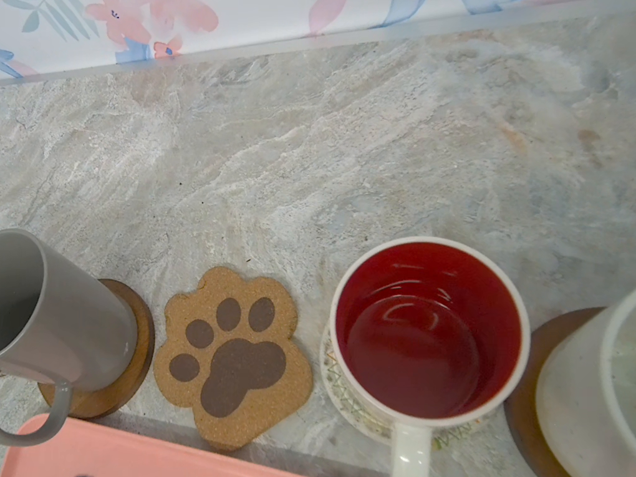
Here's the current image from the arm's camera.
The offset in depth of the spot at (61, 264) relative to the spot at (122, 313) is -6 cm.
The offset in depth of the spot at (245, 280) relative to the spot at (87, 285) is 8 cm.
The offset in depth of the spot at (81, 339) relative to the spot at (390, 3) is -19 cm.
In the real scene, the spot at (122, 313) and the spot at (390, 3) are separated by 35 cm, point to point.
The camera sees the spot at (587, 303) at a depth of 30 cm.
